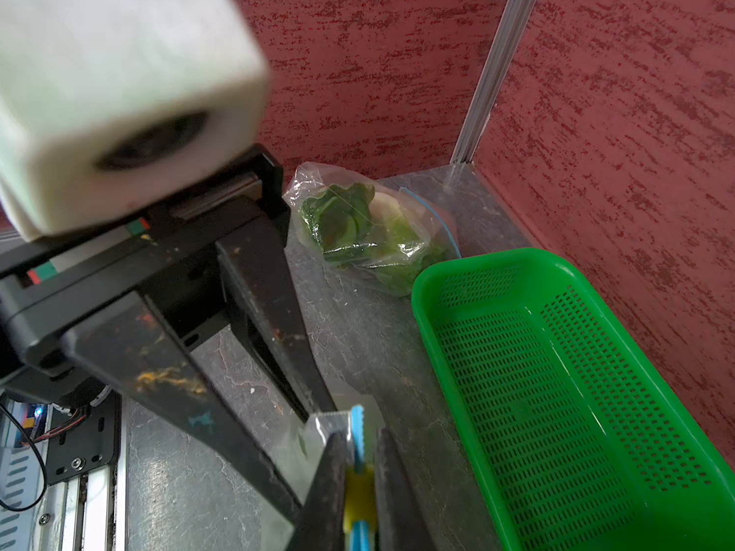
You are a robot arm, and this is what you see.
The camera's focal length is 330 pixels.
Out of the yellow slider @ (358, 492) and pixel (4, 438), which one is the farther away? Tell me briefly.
Pixel (4, 438), by depth.
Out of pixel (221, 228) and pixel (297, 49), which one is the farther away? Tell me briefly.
Pixel (297, 49), by depth.
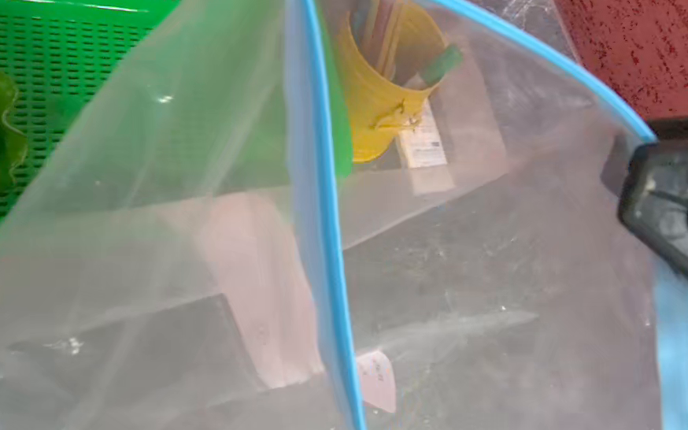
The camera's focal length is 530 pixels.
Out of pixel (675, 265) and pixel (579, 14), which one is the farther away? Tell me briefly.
Pixel (579, 14), by depth.
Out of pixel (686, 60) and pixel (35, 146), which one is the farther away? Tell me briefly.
Pixel (686, 60), by depth.
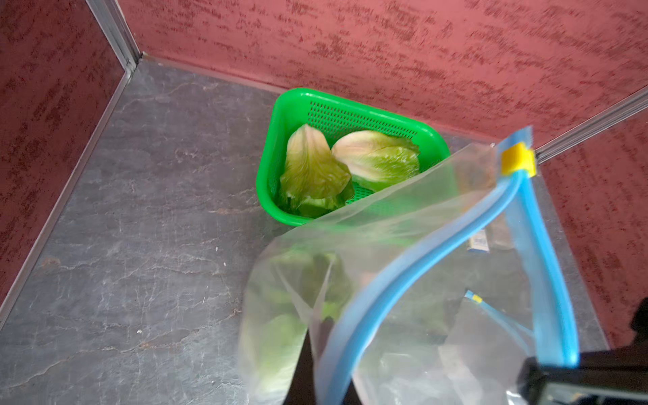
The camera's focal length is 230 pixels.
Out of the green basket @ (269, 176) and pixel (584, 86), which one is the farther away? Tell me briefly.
Pixel (584, 86), by depth.
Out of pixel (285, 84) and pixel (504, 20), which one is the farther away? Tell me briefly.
Pixel (285, 84), by depth.
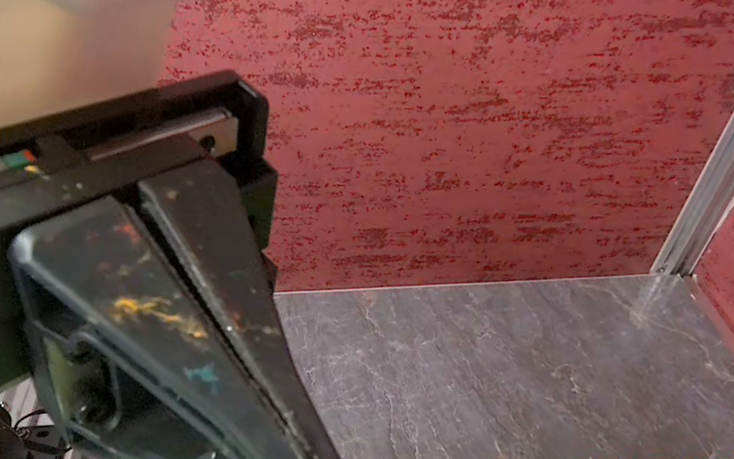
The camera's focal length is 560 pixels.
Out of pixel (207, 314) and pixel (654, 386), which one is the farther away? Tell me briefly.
Pixel (654, 386), by depth.
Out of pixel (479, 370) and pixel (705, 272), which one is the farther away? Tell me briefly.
Pixel (705, 272), by depth.
